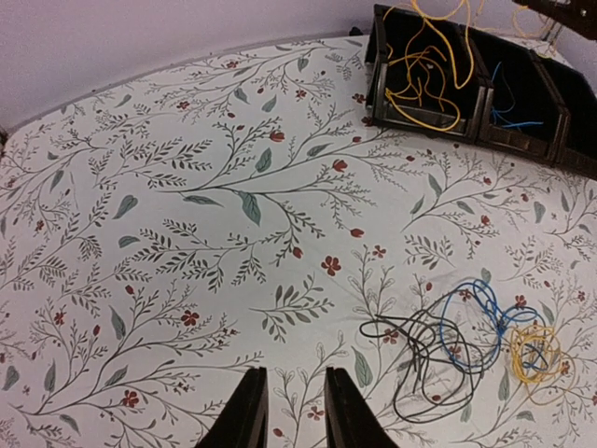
Query: So is pixel [287, 381] further from the camera than 40 cm, would you say? (yes/no)
Result: no
Query: What distance separates pixel [482, 400] from the camera in centimeters?
Result: approx. 21.5 cm
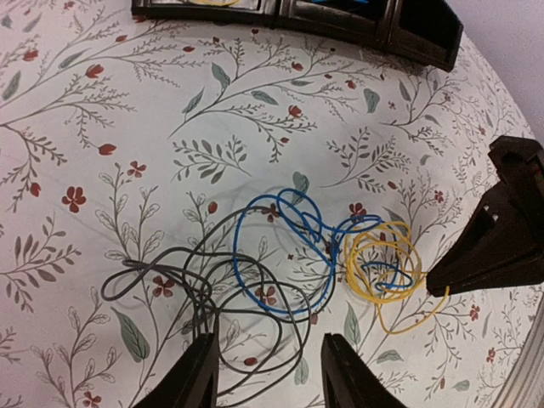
Query: So is pixel [484, 205] further from the camera than 40 cm, would you say? (yes/no)
Result: no
Query: What distance separates pixel [290, 263] from the camera in centimeters?
Result: approx. 18.4 cm
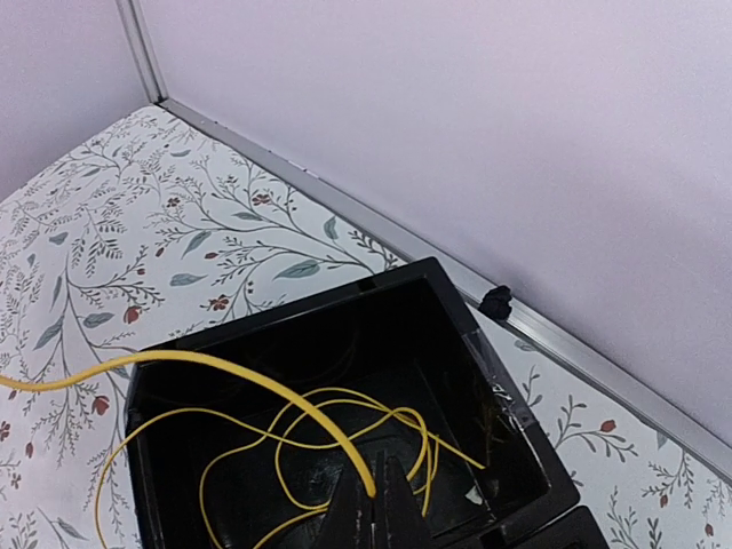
Query: So is pixel [396, 162] further from the camera than 20 cm, would you say? (yes/no)
Result: yes
Query: What distance separates pixel [150, 372] from the camera in centimeters?
Result: approx. 15.0 cm
